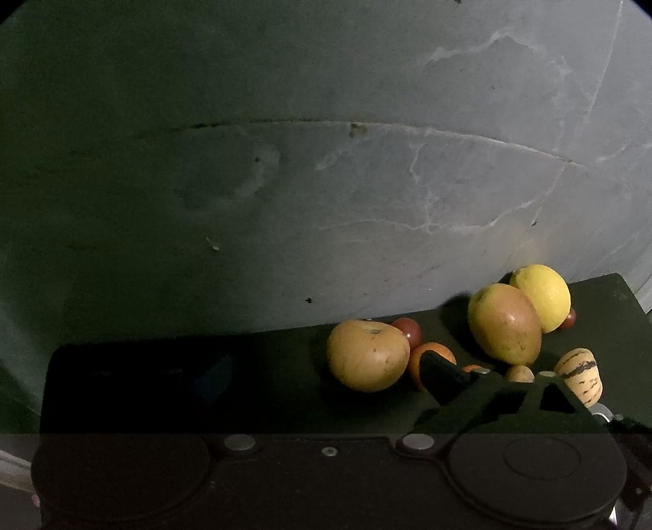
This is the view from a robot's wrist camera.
Does the photo show a yellow-brown apple?
Yes
What is the true 3D distance from the surface at column 318, row 303 to the surface at column 130, row 81? Tell me briefly.
17 cm or so.
